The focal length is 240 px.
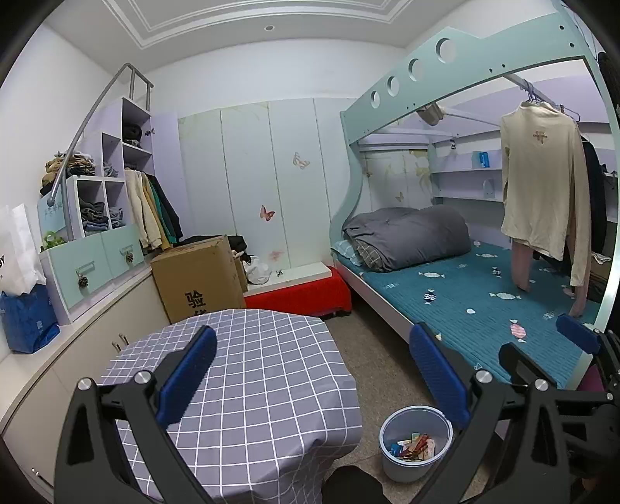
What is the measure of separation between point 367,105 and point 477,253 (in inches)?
51.91

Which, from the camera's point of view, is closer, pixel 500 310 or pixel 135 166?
pixel 500 310

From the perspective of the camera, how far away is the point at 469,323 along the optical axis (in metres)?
0.786

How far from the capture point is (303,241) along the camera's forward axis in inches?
79.31

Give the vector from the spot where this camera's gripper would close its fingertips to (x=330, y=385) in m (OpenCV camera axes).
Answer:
(0.030, 0.168, 0.216)

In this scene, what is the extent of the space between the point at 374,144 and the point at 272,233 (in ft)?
3.923

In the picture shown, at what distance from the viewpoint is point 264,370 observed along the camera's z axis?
40.2cm

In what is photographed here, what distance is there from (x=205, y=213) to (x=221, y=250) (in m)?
0.730

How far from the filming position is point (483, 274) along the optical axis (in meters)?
1.151

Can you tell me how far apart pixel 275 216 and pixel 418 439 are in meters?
1.783

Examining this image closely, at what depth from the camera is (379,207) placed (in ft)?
6.792

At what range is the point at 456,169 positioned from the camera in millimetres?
1771

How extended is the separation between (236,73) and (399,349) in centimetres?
250.5

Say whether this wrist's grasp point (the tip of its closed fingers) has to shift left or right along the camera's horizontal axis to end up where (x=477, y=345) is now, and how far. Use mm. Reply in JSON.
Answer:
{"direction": "right", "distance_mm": 584}

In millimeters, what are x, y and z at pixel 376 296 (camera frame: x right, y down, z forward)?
(368, 214, 1311)

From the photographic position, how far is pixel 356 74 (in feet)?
5.664

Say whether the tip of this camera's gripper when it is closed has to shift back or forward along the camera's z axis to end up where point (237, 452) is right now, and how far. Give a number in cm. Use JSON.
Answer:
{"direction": "forward", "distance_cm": 9.9}

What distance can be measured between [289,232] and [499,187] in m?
1.754

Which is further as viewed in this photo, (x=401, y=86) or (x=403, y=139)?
(x=403, y=139)

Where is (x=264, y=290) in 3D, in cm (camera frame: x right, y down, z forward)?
(-34.2, 22.5, 169.7)

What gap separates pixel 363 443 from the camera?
77.8 centimetres

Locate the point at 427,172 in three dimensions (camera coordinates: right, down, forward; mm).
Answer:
(1160, -871, 2082)

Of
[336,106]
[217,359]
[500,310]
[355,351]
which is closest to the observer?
[217,359]

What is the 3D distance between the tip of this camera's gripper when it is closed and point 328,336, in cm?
37.4

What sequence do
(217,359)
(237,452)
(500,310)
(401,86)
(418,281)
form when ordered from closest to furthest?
1. (237,452)
2. (217,359)
3. (500,310)
4. (401,86)
5. (418,281)

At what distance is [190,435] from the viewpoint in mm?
251

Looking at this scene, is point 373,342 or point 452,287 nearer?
point 452,287
